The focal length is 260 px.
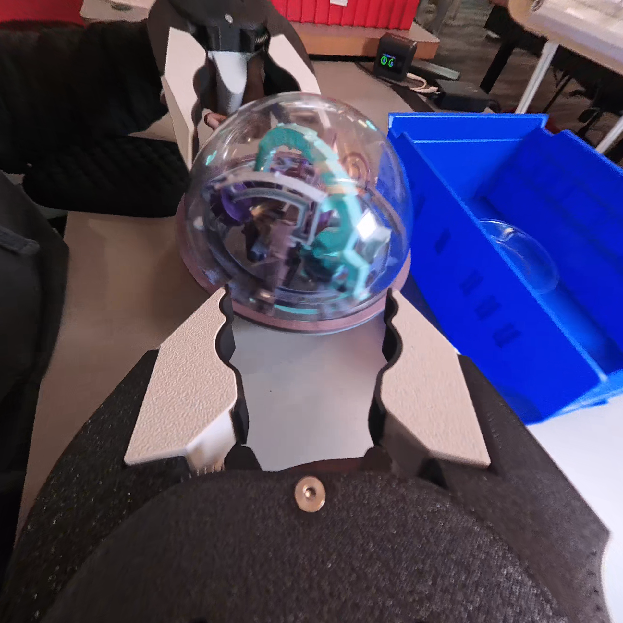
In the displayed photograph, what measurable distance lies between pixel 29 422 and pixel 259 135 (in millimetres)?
244

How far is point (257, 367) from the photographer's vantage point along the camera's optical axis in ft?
0.719

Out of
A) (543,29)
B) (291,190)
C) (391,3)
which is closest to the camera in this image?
(291,190)

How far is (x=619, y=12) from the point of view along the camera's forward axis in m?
0.295

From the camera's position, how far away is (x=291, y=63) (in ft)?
0.698

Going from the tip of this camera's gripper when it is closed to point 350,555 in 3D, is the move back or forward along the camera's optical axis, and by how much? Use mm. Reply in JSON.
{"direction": "back", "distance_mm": 110}

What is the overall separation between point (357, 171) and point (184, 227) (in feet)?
0.352

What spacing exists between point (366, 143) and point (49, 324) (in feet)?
0.890

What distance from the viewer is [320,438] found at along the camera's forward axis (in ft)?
0.649

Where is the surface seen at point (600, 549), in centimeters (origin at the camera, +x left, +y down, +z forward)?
(-20.1, 16.5, 18.2)

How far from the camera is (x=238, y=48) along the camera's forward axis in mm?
215

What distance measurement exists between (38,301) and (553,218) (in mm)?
533

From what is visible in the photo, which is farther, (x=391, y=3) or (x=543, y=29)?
(x=391, y=3)

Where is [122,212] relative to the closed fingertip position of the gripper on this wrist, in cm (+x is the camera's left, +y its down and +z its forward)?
(20.4, -9.3, 13.0)

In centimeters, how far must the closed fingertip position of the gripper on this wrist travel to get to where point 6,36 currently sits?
39.1

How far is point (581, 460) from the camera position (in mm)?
212

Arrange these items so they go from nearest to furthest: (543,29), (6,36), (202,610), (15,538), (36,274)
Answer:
(202,610)
(15,538)
(36,274)
(6,36)
(543,29)

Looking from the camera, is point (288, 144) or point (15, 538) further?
point (15, 538)

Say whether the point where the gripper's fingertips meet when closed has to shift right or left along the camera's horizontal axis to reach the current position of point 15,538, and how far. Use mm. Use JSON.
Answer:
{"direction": "left", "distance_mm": 177}

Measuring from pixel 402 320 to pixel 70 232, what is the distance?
33.8 centimetres

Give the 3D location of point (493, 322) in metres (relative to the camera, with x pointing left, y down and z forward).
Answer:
(-0.136, 0.008, 0.196)

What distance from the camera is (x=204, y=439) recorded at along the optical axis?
63 mm

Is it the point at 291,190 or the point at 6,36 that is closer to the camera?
the point at 291,190

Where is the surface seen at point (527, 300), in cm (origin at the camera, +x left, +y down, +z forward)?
(-13.6, -0.7, 16.4)

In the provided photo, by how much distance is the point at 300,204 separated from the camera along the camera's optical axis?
12.4 cm

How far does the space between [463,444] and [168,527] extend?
0.063m

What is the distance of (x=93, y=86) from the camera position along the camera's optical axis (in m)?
0.269
